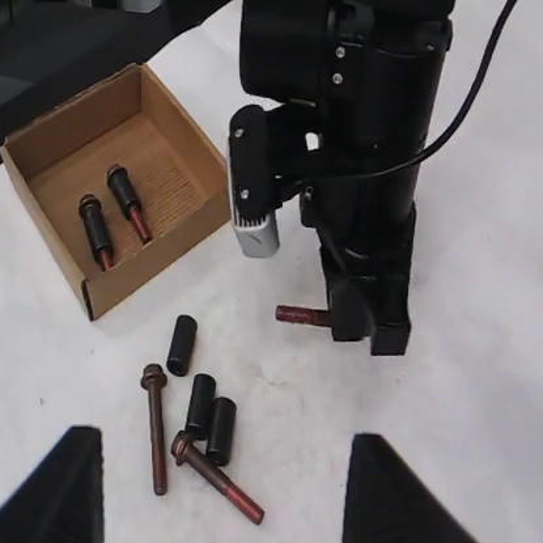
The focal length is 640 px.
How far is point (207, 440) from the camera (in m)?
0.39
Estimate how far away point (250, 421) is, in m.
0.40
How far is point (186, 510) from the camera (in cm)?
36.9
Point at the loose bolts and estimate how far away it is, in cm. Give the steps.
Position in the image: (156, 429)
Endpoints: (153, 364), (153, 491)
Size in the image = 491 - 364 = 127 px
Actual size ~ 8.0 cm
Depth = focal length * actual size / size in the image = 640 * 8.0 / 127 = 40.3 cm
